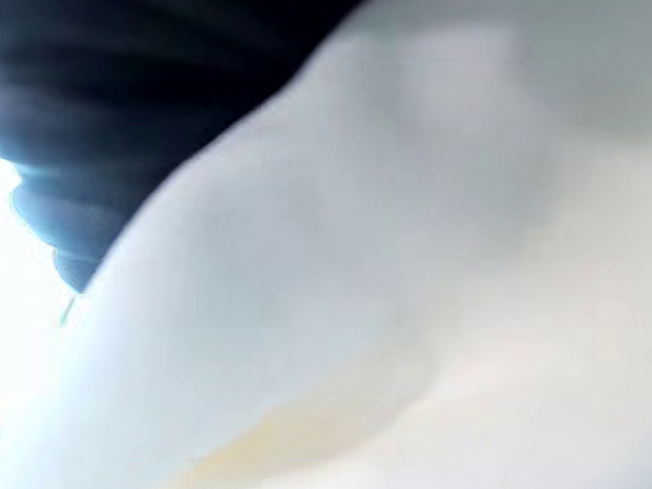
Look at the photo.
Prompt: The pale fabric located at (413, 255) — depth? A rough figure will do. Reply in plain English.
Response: That's 51 millimetres.

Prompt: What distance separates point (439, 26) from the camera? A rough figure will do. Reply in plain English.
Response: Close to 51 millimetres.

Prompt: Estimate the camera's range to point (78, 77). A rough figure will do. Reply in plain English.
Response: I'd estimate 63 millimetres.

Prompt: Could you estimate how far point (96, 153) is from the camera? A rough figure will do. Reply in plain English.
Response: It's roughly 63 millimetres from the lens.

